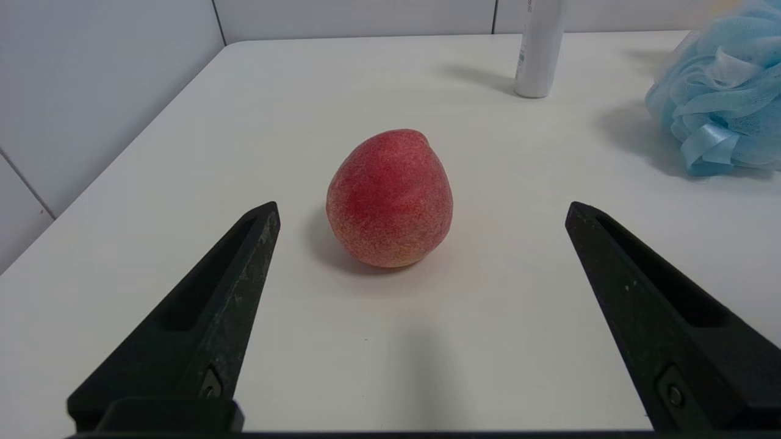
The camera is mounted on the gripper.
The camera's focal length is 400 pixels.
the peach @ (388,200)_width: 6.9 cm
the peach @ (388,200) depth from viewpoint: 19.8 cm
